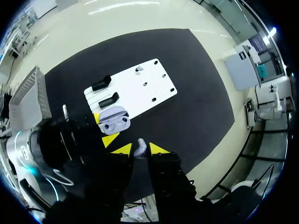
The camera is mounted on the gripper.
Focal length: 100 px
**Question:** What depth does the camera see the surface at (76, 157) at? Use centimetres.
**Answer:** Around 13.7 centimetres.

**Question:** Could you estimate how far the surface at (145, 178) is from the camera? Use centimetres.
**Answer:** Around 29.5 centimetres.

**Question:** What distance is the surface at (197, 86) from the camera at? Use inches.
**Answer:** Around 15.0 inches.

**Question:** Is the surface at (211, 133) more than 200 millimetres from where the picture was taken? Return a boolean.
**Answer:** True

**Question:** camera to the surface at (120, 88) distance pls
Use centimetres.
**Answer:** Around 31.0 centimetres.

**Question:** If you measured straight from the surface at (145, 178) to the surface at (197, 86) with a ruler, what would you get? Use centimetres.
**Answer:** Around 43.2 centimetres.

